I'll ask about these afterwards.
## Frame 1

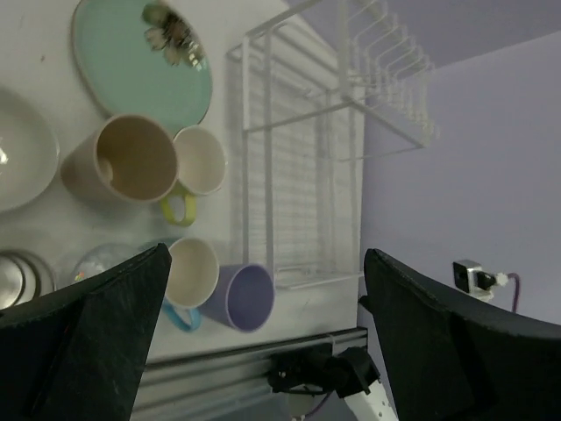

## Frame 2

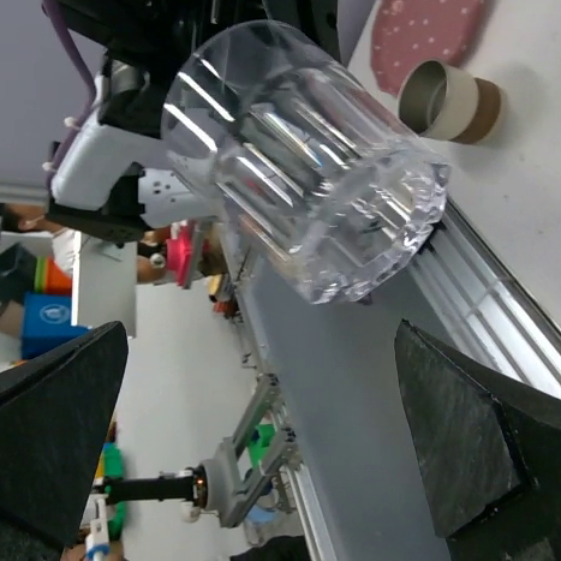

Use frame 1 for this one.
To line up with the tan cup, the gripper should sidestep left.
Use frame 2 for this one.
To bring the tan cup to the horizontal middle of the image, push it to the left.
